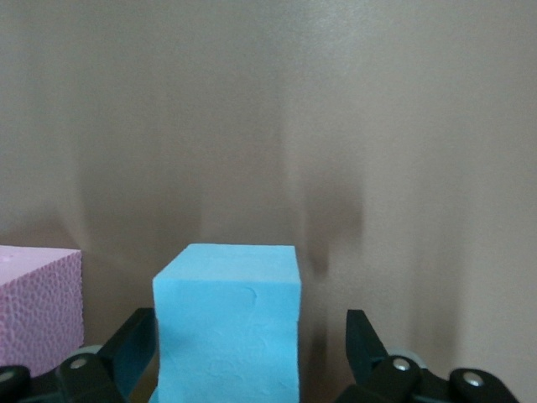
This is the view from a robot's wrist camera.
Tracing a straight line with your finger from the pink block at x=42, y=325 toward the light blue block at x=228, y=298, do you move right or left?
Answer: Right.
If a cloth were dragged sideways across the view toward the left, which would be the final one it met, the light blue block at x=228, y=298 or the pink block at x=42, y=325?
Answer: The pink block.
